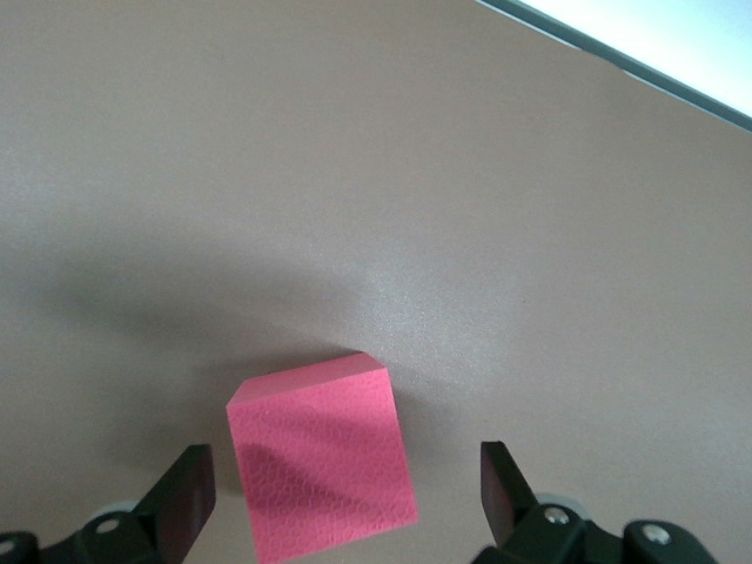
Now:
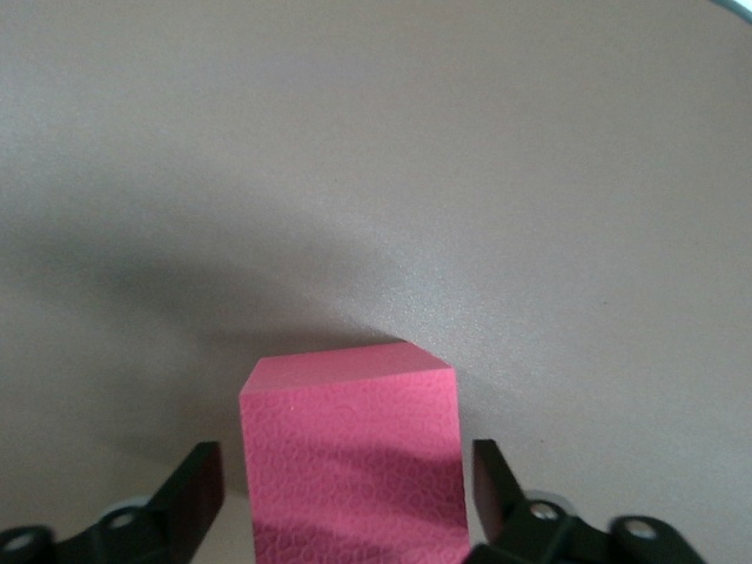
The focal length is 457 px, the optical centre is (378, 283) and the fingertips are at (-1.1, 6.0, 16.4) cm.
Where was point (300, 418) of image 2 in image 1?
[274, 418]
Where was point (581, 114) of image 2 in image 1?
[487, 150]
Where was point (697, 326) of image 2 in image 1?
[604, 311]
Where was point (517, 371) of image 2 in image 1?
[458, 366]
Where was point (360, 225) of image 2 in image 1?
[314, 262]
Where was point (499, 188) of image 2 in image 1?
[426, 218]
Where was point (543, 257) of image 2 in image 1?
[468, 270]
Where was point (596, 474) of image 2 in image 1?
[534, 442]
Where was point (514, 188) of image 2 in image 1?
[438, 216]
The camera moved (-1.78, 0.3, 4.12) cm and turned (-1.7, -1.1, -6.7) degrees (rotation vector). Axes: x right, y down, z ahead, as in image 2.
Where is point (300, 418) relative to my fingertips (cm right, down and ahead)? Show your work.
Same point in image 1: (274, 418)
Lens distortion: small
Corrected for the turn = (274, 418) rotated by (1.7, 1.1, 6.7) degrees = (270, 391)
Disparity in x = 270 - 300 = -30 px
Pixels from centre = 270 - 378 = -108 px
Depth = (focal length * move right - pixels from centre * move ahead) / disparity = (457 * (-1.78) - (-108) * 4.12) / (-30) = (-813.46 - (-444.96)) / (-30) = -368.5 / (-30) = 12.3 cm
Right of the camera = (x - centre x) * depth / focal length = (300 - 378) * 12.3 / 457 = -2.1 cm
Down from the camera = (y - centre y) * depth / focal length = (418 - 283) * 12.3 / 457 = 3.6 cm
Offset = (right, down, depth) - fingertips = (-2.1, 3.6, 12.3) - (-1.1, 6.0, 16.4) = (-1.0, -2.4, -4.1) cm
Would closing now pinch that exact spot? no
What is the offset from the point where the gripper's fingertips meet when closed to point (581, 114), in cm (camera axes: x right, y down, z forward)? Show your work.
Same point in image 1: (487, 150)
Lens distortion: small
Corrected for the turn = (487, 150) rotated by (1.7, 1.1, 6.7) degrees = (513, 149)
Disparity in x = 513 - 581 = -68 px
Pixels from centre = 513 - 378 = 135 px
Depth = (focal length * move right - pixels from centre * move ahead) / disparity = (457 * (-1.78) - 135 * 4.12) / (-68) = (-813.46 - 556.2) / (-68) = -1369.66 / (-68) = 20.1 cm
Right of the camera = (x - centre x) * depth / focal length = (581 - 378) * 20.1 / 457 = 8.9 cm
Down from the camera = (y - centre y) * depth / focal length = (114 - 283) * 20.1 / 457 = -7.4 cm
Offset = (right, down, depth) - fingertips = (8.9, -7.4, 20.1) - (-1.1, 6.0, 16.4) = (10.0, -13.4, 3.7) cm
Would closing now pinch that exact spot? no
